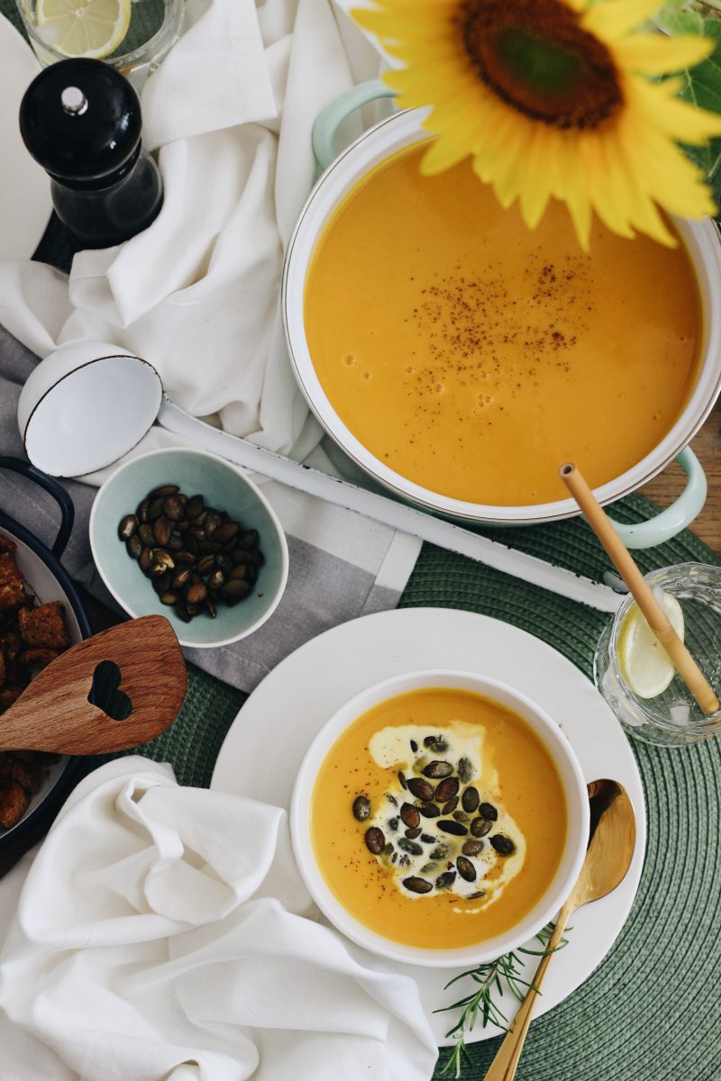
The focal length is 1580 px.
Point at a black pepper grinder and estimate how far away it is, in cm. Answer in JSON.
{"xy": [91, 150], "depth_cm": 80.5}
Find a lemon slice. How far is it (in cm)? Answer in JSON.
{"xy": [646, 649], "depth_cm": 89.3}
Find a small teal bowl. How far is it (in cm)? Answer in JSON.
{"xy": [215, 495], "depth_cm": 92.3}
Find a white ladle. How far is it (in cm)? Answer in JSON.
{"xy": [134, 398], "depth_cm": 91.5}
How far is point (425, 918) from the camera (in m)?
0.857
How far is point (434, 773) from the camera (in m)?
0.859
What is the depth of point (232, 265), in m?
0.896
